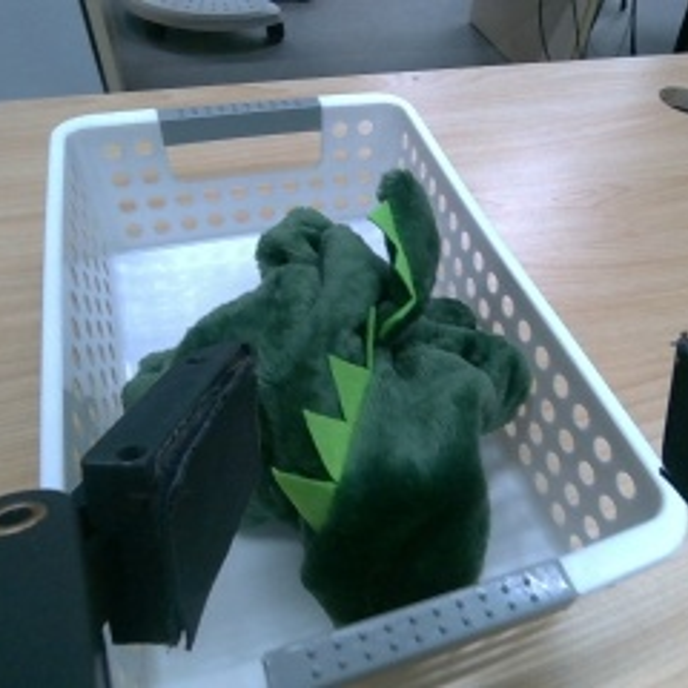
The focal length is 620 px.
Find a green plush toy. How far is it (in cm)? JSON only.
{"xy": [391, 382], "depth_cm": 18.6}
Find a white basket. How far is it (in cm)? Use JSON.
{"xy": [156, 233], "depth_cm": 32.9}
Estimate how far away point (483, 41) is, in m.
1.811
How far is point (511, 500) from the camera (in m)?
0.257
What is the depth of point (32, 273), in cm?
31.9
